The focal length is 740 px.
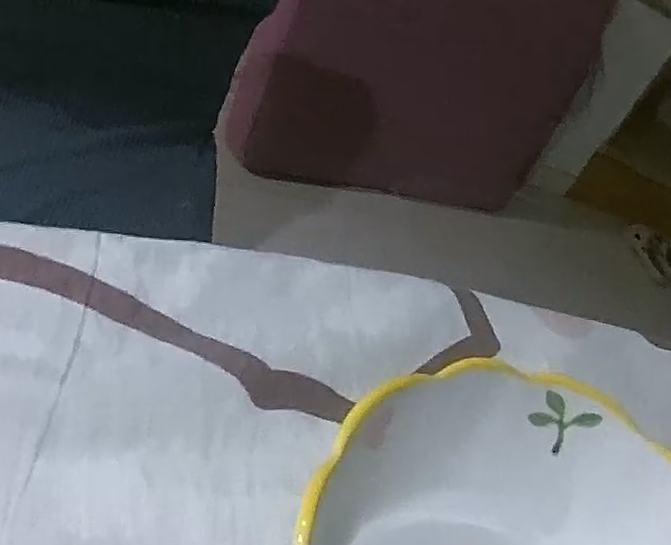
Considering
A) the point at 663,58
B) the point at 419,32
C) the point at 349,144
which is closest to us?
the point at 419,32

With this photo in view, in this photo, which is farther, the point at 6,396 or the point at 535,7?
the point at 535,7

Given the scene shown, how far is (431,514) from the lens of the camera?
18.6 centimetres

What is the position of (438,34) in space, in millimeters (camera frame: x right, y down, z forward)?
(222, -532, 1561)

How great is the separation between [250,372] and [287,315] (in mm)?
29

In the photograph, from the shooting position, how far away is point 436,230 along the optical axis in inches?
70.98

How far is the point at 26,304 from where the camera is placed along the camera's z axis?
0.197m

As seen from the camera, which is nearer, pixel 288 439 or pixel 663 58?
pixel 288 439

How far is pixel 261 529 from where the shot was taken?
17.6cm

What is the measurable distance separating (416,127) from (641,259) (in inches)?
38.18

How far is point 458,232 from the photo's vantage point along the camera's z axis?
184.2 cm

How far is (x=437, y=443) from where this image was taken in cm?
18.3

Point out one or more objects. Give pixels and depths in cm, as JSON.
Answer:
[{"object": "white scalloped bowl", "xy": [516, 530], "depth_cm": 19.5}]

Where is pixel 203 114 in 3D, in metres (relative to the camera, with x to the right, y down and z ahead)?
(-0.152, -0.192, 0.858)

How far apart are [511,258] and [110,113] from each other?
4.152 feet

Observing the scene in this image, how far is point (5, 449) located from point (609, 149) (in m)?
2.290

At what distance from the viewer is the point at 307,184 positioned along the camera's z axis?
1.715 metres

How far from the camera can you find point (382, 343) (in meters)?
0.244
